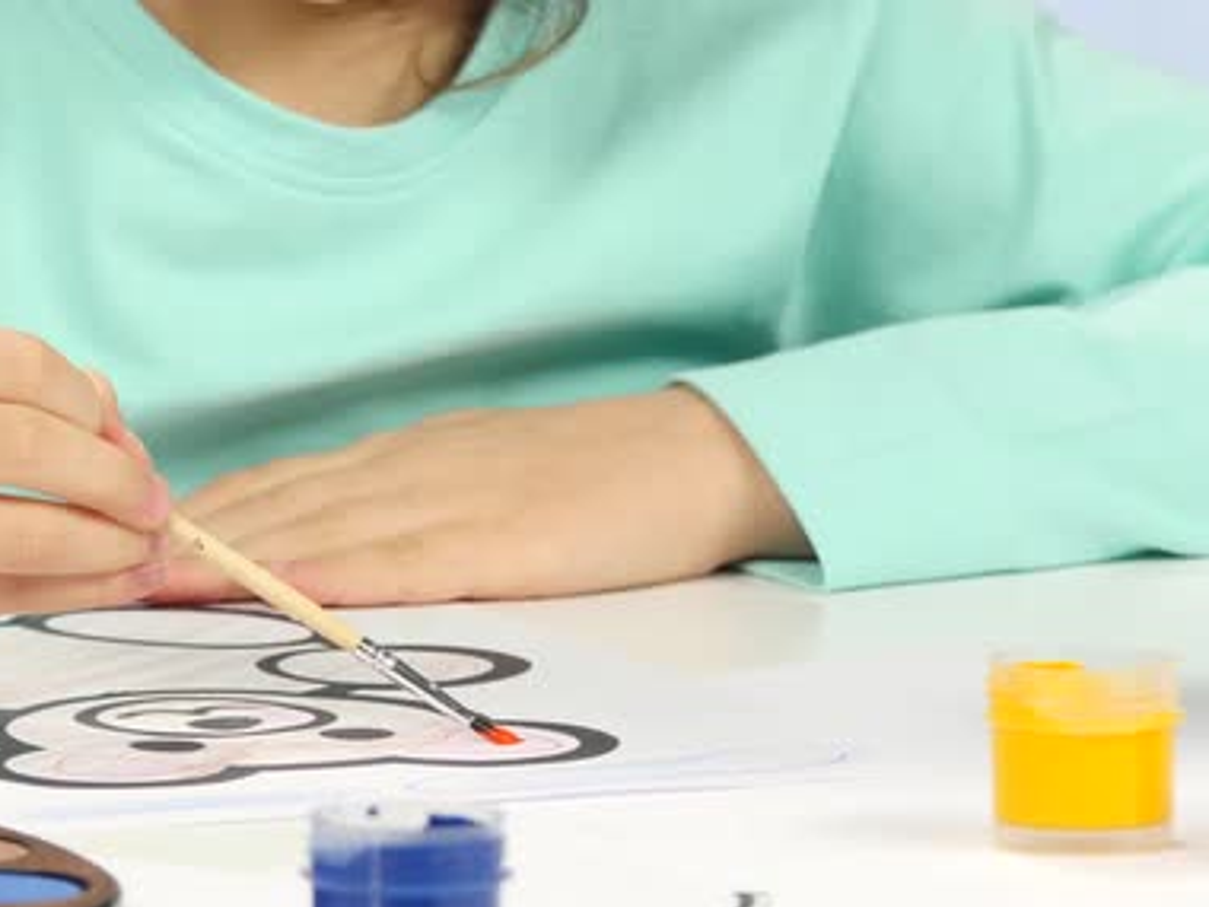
**Let's figure out how wide the yellow gouache jar at [1083, 752] is. Roughly is fine.**
3 cm

**How far does the white paper sheet at [195, 714] lie from the point of view of this shot? Roughly is fine.**
101 cm

**Need depth of the yellow gouache jar at [1083, 752] from the camera. Roughly is fine.**
87 cm

